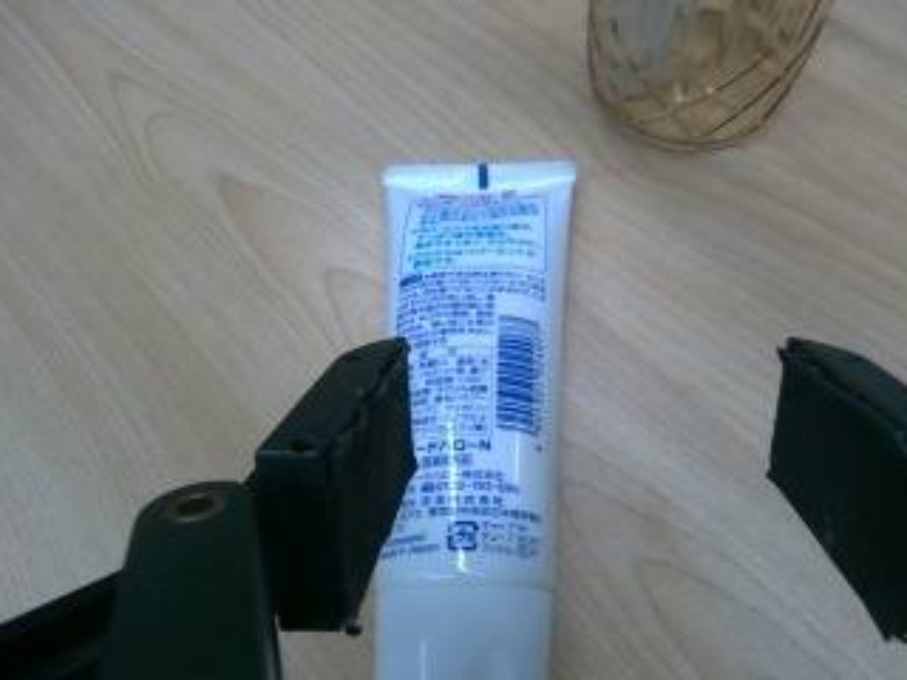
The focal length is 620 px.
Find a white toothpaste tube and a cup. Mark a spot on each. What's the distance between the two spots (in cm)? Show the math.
White toothpaste tube: pixel (477, 216), depth ≈ 18.0 cm
Cup: pixel (693, 60), depth ≈ 17.7 cm
Difference across the image ≈ 7.7 cm
Depth difference = 18.0 - 17.7 = 0.3 cm
Total distance = √(difference across the image² + depth difference²) = √(7.7² + 0.3²) = 7.7 cm
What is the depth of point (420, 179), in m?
0.195
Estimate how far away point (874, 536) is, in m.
0.076
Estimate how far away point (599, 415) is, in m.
0.173
